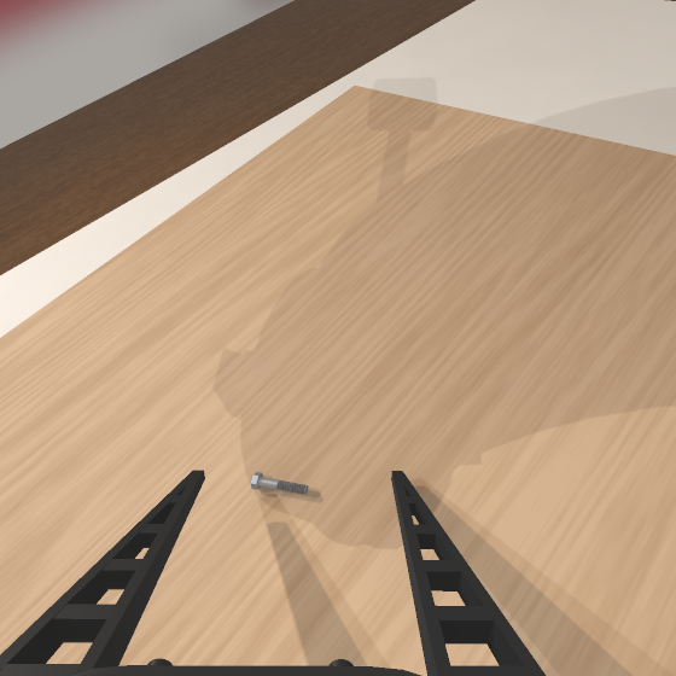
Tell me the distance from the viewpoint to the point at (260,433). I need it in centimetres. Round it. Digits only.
17
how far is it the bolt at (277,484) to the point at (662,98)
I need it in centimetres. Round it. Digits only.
36
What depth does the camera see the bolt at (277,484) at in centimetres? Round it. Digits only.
15
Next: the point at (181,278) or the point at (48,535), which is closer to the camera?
point at (48,535)
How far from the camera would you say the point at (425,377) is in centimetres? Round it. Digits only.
17
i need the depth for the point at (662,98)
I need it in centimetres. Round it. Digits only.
24
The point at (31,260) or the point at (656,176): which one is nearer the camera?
point at (656,176)
